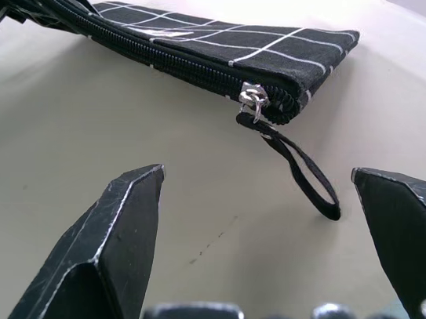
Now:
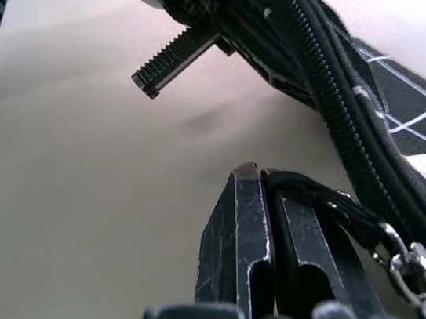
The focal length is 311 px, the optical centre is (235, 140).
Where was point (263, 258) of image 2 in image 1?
on the gripper
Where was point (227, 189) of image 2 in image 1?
on the gripper
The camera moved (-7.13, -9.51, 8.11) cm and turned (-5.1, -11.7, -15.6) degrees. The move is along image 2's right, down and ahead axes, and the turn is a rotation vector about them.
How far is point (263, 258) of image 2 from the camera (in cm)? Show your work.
Match in image 1: it moves with the camera, so can't triangulate
Estimated depth ≈ 5.7 cm
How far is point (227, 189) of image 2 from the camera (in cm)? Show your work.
Match in image 1: it moves with the camera, so can't triangulate
Estimated depth ≈ 7.5 cm
